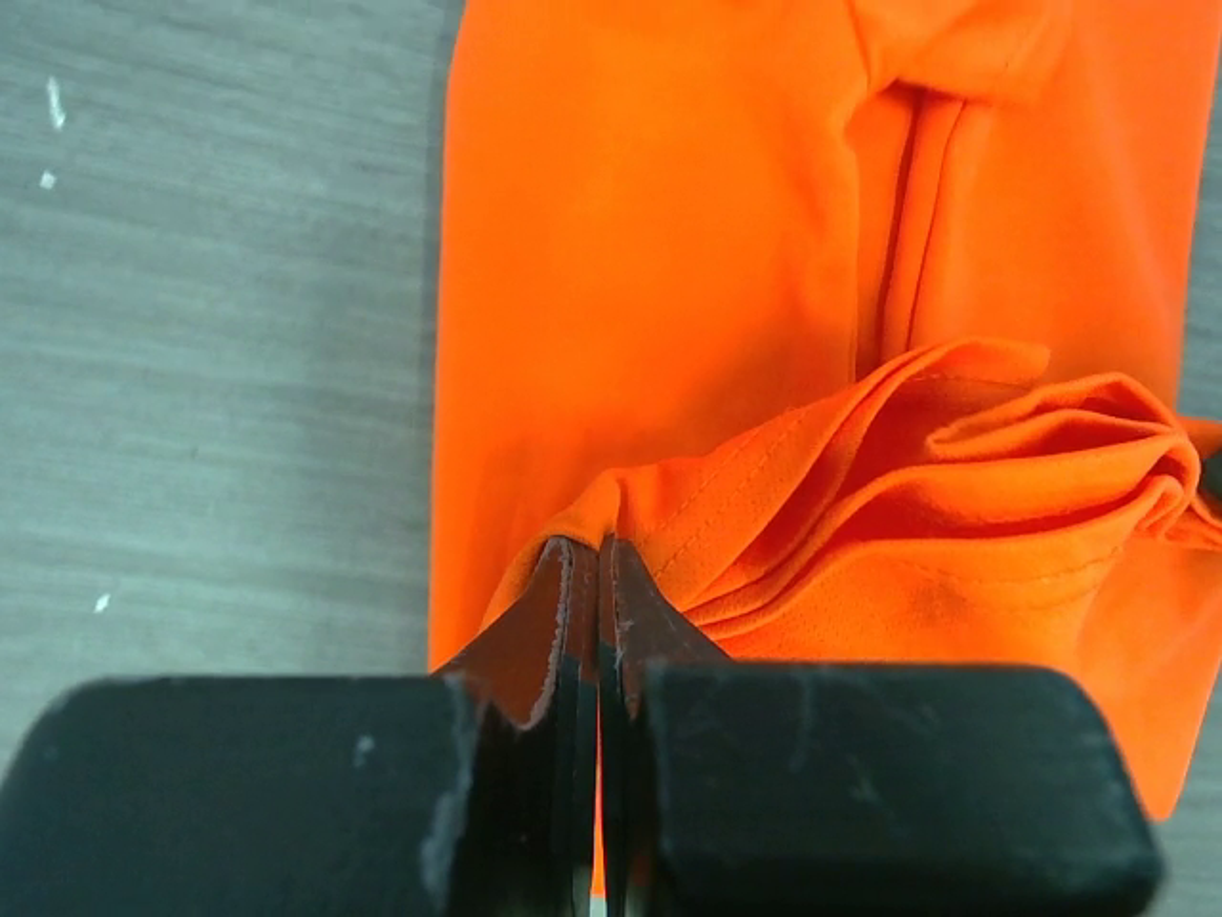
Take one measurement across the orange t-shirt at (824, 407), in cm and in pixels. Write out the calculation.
True span ≈ 16.5 cm
Edges: (438, 407), (1169, 407)
Span in pixels = 1169 − 438 = 731 px
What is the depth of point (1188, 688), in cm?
20.8
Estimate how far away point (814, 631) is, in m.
0.16
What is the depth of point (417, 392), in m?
0.19
